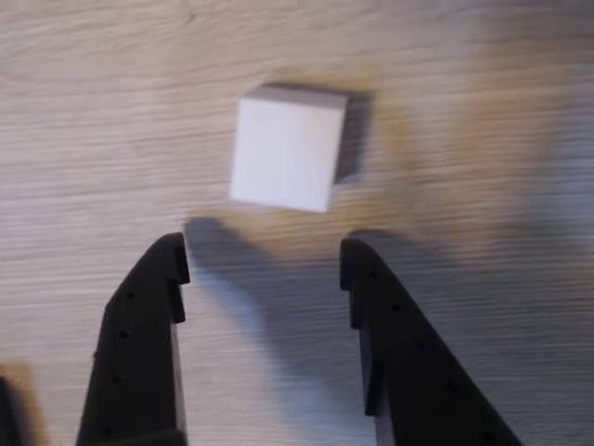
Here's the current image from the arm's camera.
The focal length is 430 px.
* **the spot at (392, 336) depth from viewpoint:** 8 cm
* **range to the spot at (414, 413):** 7 cm
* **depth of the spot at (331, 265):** 13 cm
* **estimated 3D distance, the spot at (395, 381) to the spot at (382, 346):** 1 cm
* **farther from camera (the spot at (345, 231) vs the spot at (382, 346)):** the spot at (345, 231)
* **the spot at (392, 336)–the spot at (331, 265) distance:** 5 cm
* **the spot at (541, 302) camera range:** 13 cm
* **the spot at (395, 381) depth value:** 7 cm
